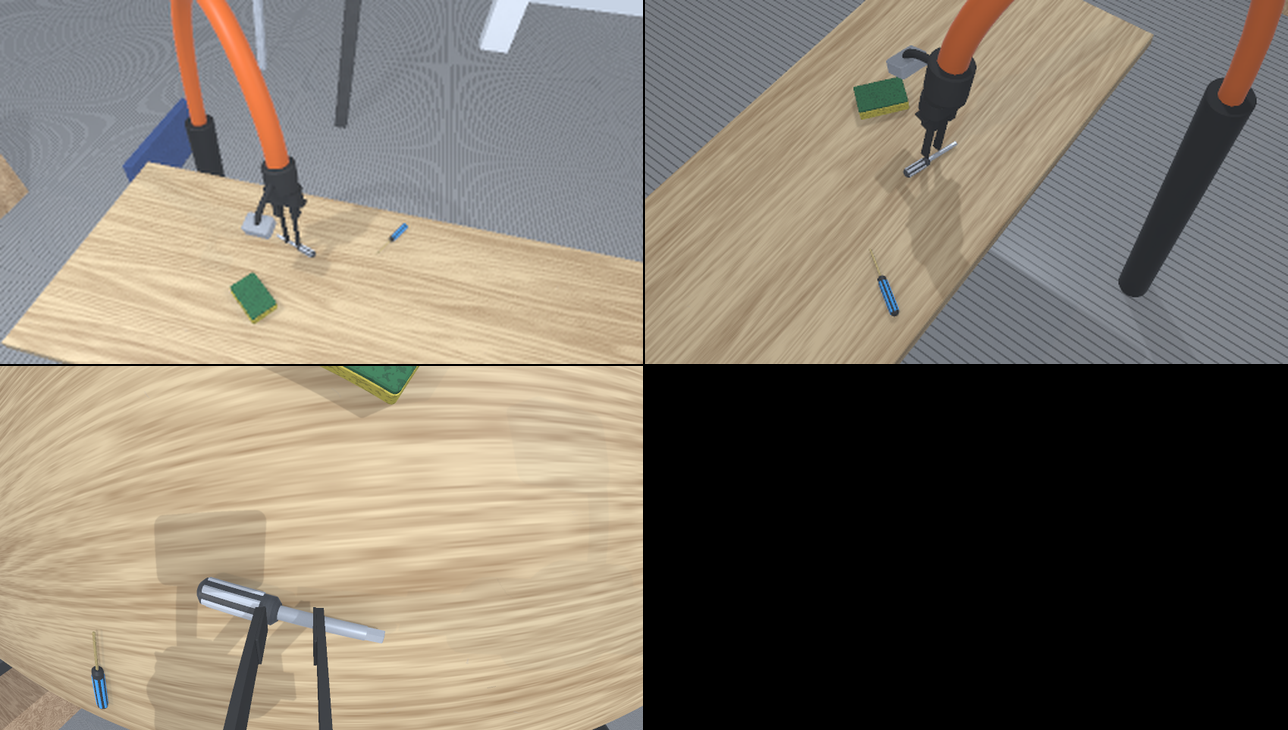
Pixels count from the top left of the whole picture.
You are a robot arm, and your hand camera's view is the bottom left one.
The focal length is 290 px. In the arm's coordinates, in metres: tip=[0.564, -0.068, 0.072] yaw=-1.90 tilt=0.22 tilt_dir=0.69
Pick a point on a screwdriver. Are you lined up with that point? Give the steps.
Screwdriver: pixel (252, 598)
Spot straight below the gripper: (299, 601)
Offset right in the picture ≈ -0.023 m
Offset up in the picture ≈ 0.006 m
Picture right, in the arm's axes = (cos(yaw), sin(yaw)) = (cos(-1.90), sin(-1.90)) = (-0.323, -0.946)
Picture up, in the arm's axes = (-sin(yaw), cos(yaw)) = (0.946, -0.323)
Move = offset right * picture right + offset up * picture up = -0.023 * (-0.323, -0.946) + 0.006 * (0.946, -0.323) = (0.013, 0.020) m
Goal = tip + move = (0.564, -0.068) + (0.013, 0.020) = (0.577, -0.048) m
Distance to move = sqrt(0.013^2 + 0.020^2) = 0.024 m
Lined up (within 0.02 m)? 0.024 >= 0.02, so no
